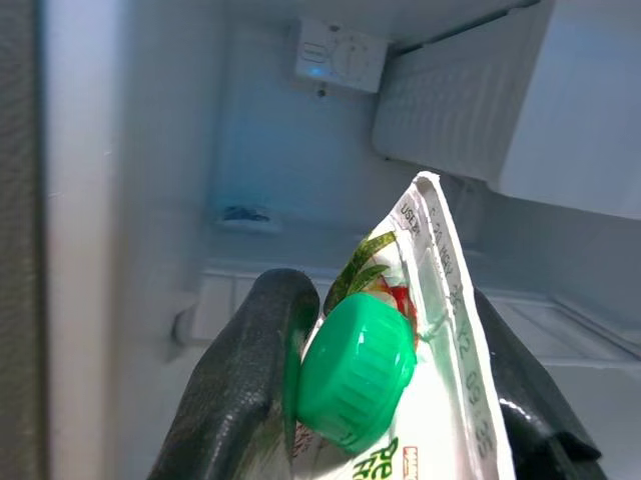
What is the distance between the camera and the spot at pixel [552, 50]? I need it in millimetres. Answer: Approx. 201 mm
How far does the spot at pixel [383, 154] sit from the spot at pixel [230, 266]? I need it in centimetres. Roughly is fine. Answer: Approx. 20 cm
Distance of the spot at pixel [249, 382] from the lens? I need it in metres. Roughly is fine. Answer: Approx. 0.06 m
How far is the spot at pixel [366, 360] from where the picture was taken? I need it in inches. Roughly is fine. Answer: Approx. 3 in
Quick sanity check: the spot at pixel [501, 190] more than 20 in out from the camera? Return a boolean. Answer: False
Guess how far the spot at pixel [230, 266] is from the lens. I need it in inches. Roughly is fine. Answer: Approx. 13 in
